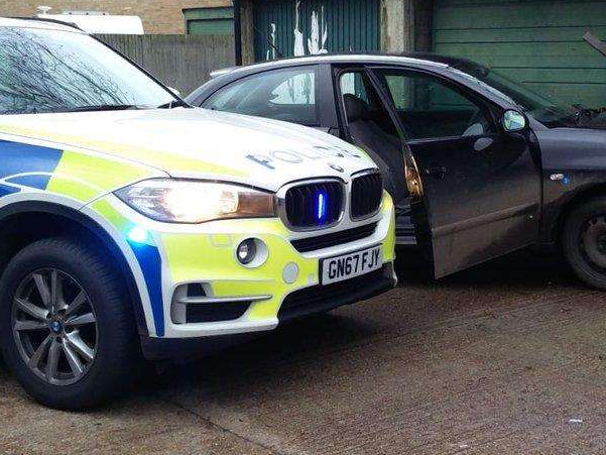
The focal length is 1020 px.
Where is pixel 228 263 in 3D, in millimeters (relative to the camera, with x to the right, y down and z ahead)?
(-320, 157, 4432)

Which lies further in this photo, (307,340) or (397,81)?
(397,81)

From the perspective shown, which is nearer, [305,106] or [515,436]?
[515,436]

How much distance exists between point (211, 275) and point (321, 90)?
3042mm

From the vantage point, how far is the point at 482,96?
22.5 ft

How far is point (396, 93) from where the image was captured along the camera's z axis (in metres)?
7.11

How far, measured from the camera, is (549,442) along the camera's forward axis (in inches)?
164

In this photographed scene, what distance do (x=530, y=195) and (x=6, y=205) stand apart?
11.5ft

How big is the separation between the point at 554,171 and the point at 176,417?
10.9ft

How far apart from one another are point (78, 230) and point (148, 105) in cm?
127

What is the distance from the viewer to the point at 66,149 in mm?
4673

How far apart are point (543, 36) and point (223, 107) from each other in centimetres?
406

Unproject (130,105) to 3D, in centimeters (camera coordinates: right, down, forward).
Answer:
(-94, -67, 566)

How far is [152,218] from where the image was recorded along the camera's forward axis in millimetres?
4399

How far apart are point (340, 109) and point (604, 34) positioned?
12.7 ft

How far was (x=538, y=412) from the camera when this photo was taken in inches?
179

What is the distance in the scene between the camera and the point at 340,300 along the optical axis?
4.93 metres

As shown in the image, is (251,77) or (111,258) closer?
(111,258)

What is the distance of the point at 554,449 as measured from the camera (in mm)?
4091

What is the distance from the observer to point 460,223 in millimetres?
6449

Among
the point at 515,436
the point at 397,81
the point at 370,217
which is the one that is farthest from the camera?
the point at 397,81

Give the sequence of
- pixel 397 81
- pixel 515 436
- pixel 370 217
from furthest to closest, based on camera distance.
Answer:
1. pixel 397 81
2. pixel 370 217
3. pixel 515 436

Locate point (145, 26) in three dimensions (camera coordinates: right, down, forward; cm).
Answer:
(-449, -575, 2971)
